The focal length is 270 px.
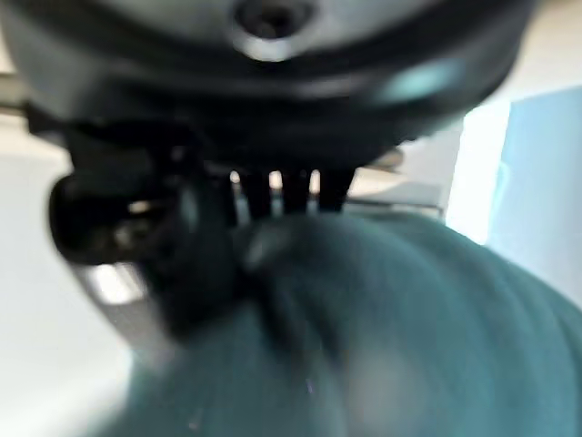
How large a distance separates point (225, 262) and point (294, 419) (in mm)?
40

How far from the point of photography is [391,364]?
0.229 ft

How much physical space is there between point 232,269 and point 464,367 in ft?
0.23

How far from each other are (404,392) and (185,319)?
0.185ft

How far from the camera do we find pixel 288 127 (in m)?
0.06

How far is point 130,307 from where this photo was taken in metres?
0.06

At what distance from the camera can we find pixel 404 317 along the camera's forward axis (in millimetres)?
77

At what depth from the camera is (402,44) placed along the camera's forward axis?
46mm

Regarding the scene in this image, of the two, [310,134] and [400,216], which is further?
[400,216]

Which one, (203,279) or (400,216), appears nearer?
(203,279)

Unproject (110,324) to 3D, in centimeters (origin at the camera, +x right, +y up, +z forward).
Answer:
(-4.3, -2.3, 6.6)

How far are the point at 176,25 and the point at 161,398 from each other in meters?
0.07

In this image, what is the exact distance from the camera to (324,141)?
6.3cm

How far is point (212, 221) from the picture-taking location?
66 mm

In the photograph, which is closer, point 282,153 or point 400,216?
point 282,153

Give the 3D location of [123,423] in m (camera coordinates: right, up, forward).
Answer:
(-0.037, -0.043, 0.061)

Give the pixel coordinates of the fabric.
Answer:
[382, 346]

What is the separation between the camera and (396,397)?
67mm
